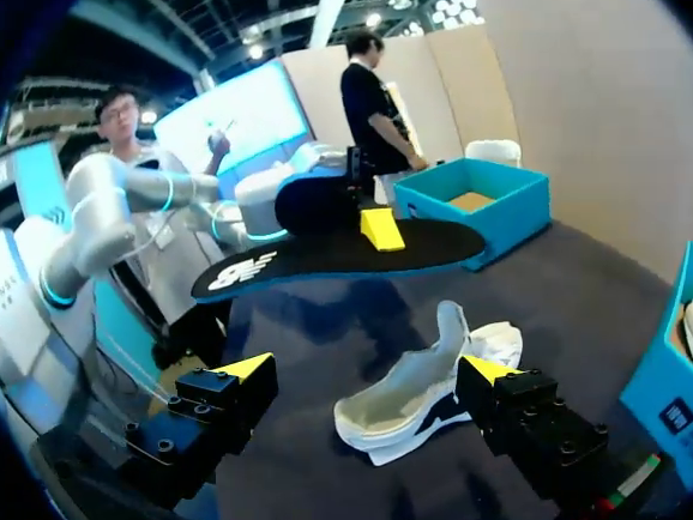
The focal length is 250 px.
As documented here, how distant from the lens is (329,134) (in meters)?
1.839

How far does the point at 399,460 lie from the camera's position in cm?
25.6

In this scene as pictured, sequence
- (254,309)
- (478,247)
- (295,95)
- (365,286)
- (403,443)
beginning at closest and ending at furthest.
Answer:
(478,247) < (403,443) < (365,286) < (254,309) < (295,95)

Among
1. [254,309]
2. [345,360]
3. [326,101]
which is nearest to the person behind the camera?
[345,360]

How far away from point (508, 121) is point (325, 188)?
7.166 ft

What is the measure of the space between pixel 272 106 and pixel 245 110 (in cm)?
20.1

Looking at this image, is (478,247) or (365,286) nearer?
(478,247)

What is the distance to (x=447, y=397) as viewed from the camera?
0.248 metres

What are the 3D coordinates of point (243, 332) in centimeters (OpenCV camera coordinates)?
(-28.6, 19.7, 63.8)

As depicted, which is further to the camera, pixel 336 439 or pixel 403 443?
pixel 336 439

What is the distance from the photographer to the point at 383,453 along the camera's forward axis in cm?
25.6

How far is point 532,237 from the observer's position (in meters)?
0.509

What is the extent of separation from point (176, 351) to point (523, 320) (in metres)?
2.653

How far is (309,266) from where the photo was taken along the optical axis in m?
0.171

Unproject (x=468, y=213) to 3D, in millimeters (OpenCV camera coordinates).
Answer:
(233, -91, 443)

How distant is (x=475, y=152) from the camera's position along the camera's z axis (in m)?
1.556

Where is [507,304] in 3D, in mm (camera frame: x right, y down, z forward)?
(301, 83, 399)

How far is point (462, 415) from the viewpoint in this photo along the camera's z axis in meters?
0.257

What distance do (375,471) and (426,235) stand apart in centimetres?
31.5

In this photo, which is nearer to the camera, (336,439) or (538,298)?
(336,439)

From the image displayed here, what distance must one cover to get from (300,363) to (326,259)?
374 millimetres

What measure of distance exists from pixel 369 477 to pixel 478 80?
256.4 centimetres

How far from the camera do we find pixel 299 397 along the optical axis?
40.8 centimetres
